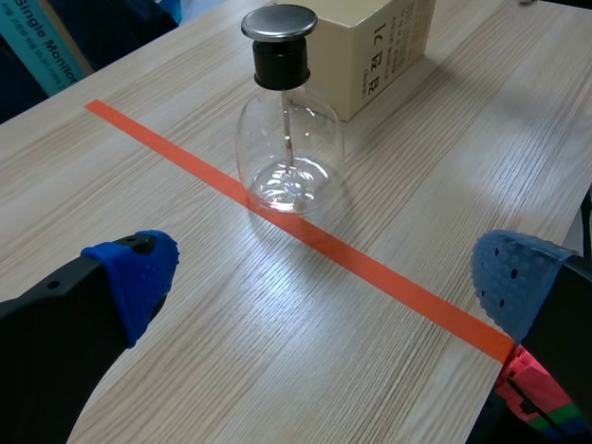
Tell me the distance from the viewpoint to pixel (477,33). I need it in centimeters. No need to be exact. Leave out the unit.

50

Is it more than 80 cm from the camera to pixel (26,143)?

nope

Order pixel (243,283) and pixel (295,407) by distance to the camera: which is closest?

pixel (295,407)

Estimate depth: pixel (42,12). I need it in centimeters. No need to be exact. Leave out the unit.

51

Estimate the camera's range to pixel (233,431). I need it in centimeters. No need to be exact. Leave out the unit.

23

